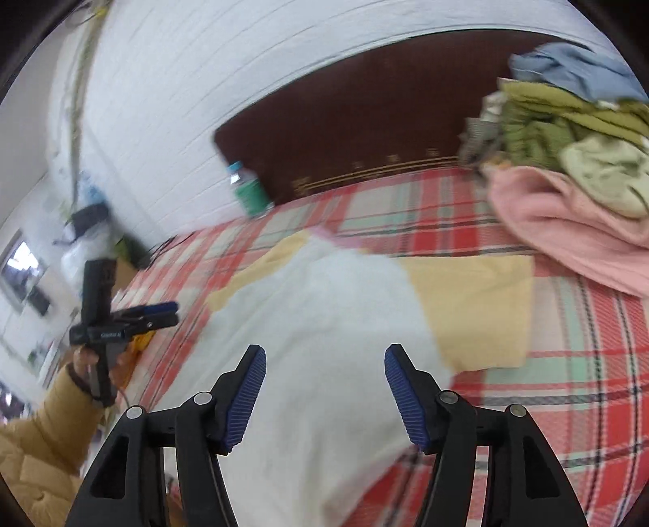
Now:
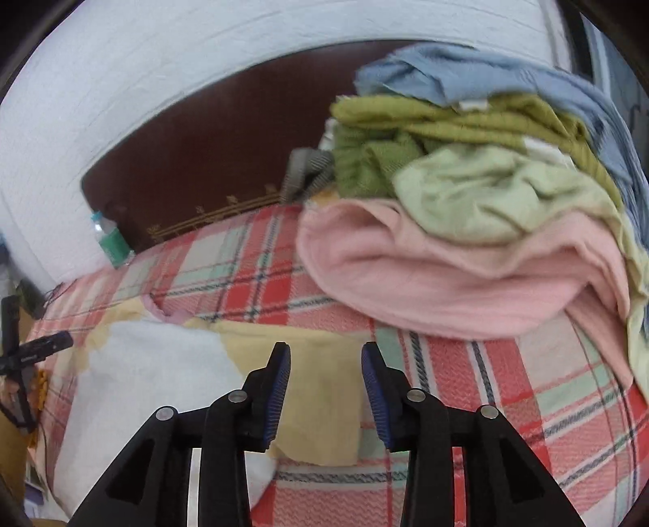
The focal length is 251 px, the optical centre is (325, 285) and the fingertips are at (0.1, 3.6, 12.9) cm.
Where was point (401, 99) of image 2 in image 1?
[557, 89]
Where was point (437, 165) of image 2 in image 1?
[588, 149]
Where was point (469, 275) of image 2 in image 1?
[617, 240]
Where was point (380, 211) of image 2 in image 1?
[555, 178]
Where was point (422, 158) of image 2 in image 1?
[577, 141]
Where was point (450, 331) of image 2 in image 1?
[611, 281]
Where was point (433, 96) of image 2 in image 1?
[578, 91]
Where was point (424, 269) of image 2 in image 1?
[584, 232]
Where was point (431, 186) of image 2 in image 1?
[586, 166]
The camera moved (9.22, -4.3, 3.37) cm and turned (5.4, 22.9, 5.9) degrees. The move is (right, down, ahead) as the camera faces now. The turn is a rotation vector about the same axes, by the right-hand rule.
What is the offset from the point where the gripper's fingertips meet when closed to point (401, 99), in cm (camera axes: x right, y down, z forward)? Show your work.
Same point in image 1: (557, 89)
Lens distortion: too large to triangulate
Estimated depth ≈ 18.2 cm
Right of the camera ≈ 7.2 cm
Down from the camera ≈ -17.7 cm
Offset = (right, down, depth) - fingertips = (7.2, -17.7, 18.2) - (0.1, 3.6, 12.9) = (7.1, -21.3, 5.3) cm
If I closed now, would that point be between the fingertips? no
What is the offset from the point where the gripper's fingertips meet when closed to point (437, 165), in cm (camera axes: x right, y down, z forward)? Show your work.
Same point in image 1: (588, 149)
Lens distortion: too large to triangulate
Estimated depth ≈ 18.7 cm
Right of the camera ≈ 9.9 cm
Down from the camera ≈ -10.6 cm
Offset = (right, down, depth) - fingertips = (9.9, -10.6, 18.7) - (0.1, 3.6, 12.9) = (9.8, -14.2, 5.8) cm
If I closed now, would that point be between the fingertips? no
